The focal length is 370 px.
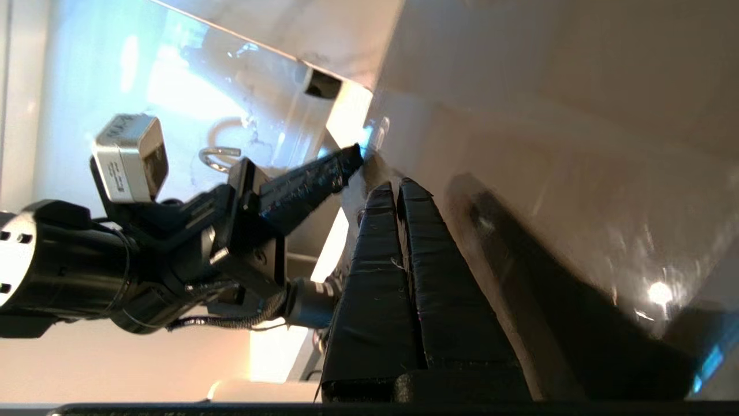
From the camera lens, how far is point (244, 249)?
9.50 inches

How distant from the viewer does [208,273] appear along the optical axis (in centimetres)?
24.7

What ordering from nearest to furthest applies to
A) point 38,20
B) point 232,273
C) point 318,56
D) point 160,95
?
point 232,273, point 318,56, point 38,20, point 160,95

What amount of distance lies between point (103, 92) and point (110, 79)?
0.147 ft

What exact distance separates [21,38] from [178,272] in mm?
1037

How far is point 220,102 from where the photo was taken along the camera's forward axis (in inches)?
46.12

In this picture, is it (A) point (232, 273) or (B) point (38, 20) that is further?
(B) point (38, 20)

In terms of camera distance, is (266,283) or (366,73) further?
(366,73)

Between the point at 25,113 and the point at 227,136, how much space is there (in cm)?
50.8

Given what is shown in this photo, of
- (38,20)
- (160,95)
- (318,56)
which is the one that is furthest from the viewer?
(160,95)

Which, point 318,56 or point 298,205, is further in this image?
point 318,56

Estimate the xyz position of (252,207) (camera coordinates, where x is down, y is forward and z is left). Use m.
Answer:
(-0.003, 0.253, 0.081)

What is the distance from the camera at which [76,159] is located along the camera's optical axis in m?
1.12

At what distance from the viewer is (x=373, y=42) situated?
62.7 centimetres

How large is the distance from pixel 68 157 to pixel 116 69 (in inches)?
12.50

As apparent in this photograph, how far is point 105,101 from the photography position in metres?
1.07

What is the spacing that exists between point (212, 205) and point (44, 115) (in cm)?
117.9

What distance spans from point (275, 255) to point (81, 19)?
3.716ft

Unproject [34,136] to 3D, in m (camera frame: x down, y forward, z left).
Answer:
(-0.221, 1.057, 0.962)

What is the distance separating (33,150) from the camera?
107.4cm

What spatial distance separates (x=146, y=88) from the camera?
3.576ft

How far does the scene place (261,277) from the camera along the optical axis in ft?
0.82

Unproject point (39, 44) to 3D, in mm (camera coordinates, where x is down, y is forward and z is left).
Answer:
(-430, 941, 843)
